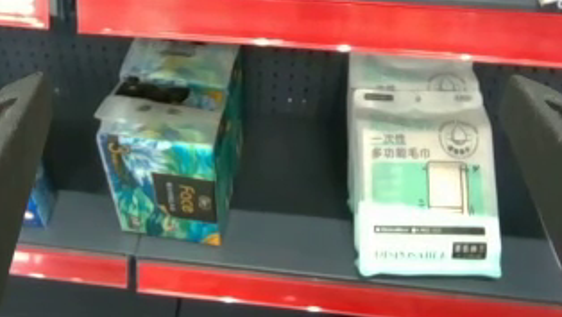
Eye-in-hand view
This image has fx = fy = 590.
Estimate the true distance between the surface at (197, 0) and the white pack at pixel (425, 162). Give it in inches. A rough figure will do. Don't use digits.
Sixteen inches.
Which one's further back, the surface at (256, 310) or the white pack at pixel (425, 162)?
The surface at (256, 310).
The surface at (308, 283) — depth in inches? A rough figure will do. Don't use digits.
Twenty-eight inches.
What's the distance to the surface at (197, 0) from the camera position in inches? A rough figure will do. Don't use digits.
Eighteen inches.
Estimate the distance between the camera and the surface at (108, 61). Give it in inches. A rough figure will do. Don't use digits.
Thirty-four inches.
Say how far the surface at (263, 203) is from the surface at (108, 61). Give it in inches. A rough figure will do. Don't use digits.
Thirteen inches.
